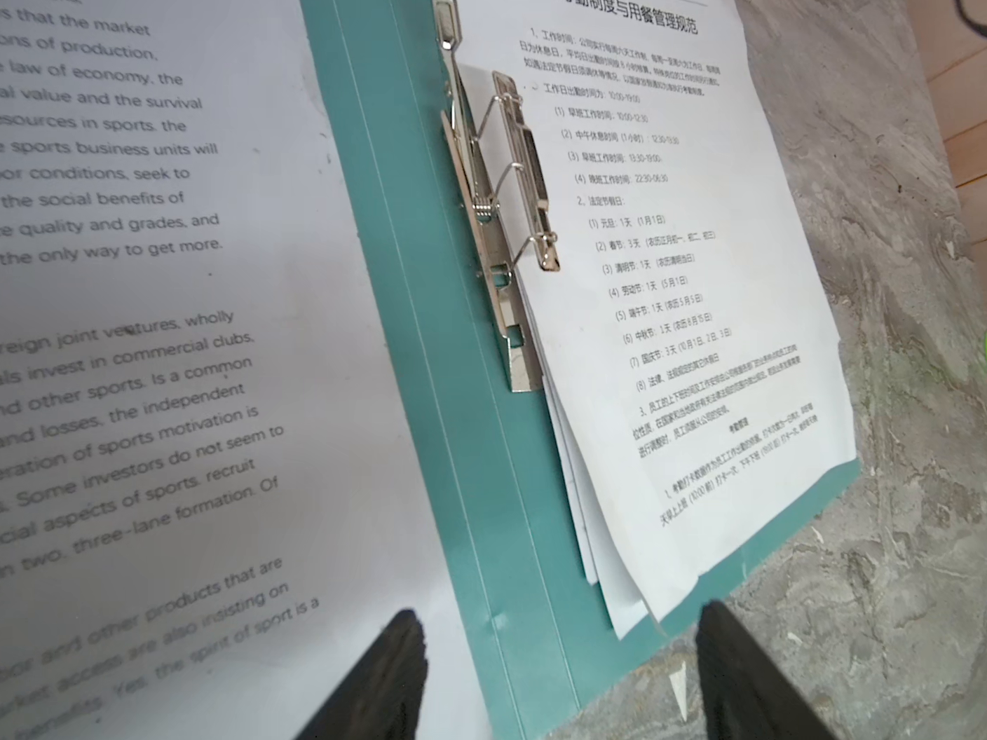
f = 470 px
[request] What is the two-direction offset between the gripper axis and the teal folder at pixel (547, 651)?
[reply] Left: 0.3 centimetres, down: 6.8 centimetres
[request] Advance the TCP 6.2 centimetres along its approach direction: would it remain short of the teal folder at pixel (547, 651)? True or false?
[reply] False
